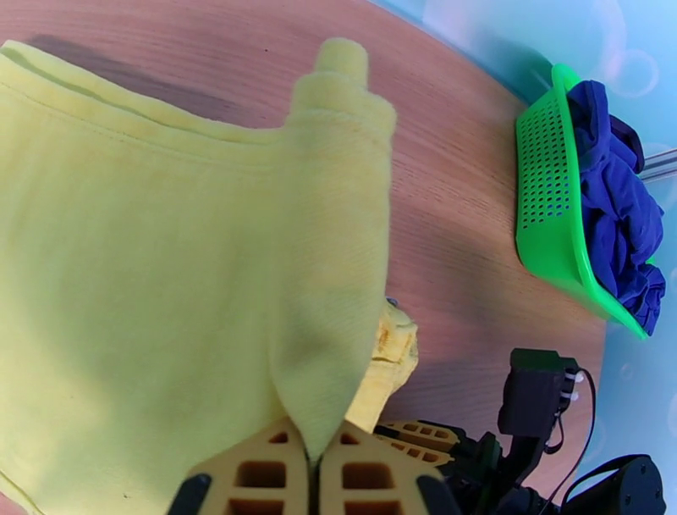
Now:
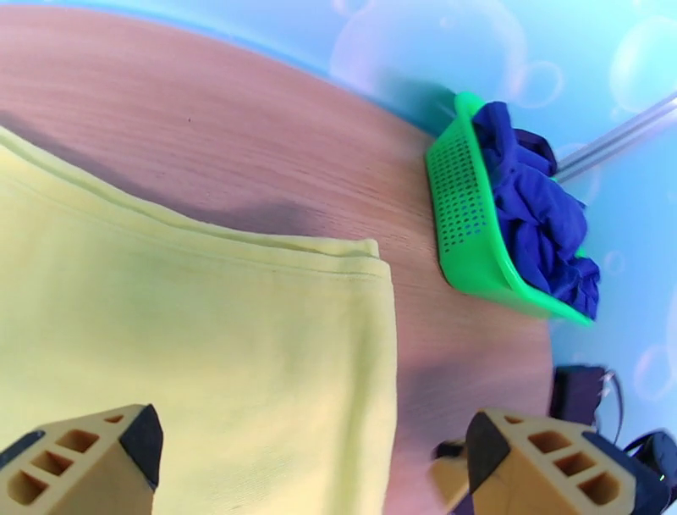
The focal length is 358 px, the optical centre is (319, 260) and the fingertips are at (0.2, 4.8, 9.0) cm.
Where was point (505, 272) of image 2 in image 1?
[579, 264]
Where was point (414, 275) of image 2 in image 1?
[487, 247]
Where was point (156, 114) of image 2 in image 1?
[231, 42]
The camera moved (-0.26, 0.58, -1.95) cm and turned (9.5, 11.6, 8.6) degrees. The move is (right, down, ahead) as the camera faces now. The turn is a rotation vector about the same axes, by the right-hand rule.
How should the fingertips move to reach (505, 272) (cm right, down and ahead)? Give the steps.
In image 1: (579, 264)
Lens distortion: too large to triangulate
Depth ≈ 29.1 cm
Right of the camera ≈ 17.0 cm
Down from the camera ≈ 1.1 cm
From the fingertips = (right, down, depth) − fingertips = (17.0, 1.1, 29.1) − (0.2, 4.8, 9.0) = (16.8, -3.7, 20.1) cm
Would closing now pinch that exact spot? no
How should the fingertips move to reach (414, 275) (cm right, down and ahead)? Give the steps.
In image 1: (487, 247)
Lens distortion: too large to triangulate
Depth ≈ 33.6 cm
Right of the camera ≈ 9.2 cm
Down from the camera ≈ 1.5 cm
From the fingertips = (right, down, depth) − fingertips = (9.2, 1.5, 33.6) − (0.2, 4.8, 9.0) = (9.0, -3.3, 24.6) cm
Would closing now pinch that exact spot? no
